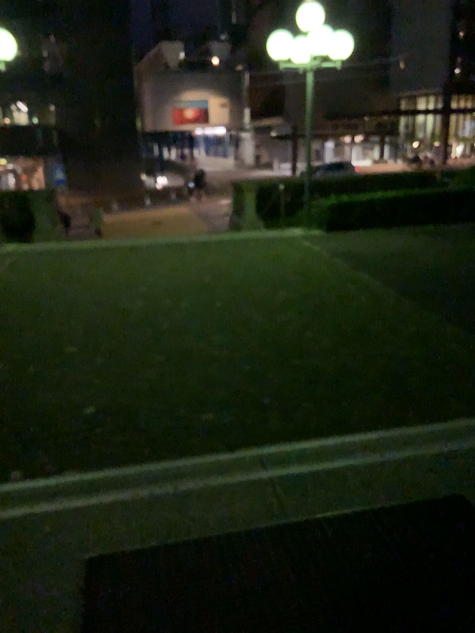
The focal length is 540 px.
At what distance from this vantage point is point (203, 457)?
9.23 ft

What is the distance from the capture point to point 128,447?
3479 millimetres

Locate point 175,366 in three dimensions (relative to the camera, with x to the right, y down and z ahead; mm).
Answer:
(-536, 497, 4730)

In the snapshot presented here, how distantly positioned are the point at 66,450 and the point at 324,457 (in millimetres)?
1722

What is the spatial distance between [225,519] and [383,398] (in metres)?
2.18

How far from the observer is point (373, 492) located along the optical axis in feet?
7.57

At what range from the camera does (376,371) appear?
14.6 feet

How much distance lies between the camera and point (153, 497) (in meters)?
2.33

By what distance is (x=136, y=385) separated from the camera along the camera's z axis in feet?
14.3

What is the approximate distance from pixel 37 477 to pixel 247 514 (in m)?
1.51

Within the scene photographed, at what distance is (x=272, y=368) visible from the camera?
4617 mm

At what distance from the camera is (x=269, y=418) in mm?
3789

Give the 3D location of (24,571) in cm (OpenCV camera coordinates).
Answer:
(-77, 95, 195)

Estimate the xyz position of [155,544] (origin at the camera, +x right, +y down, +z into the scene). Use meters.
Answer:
(-0.31, 0.90, 2.05)

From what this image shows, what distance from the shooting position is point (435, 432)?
9.22 ft
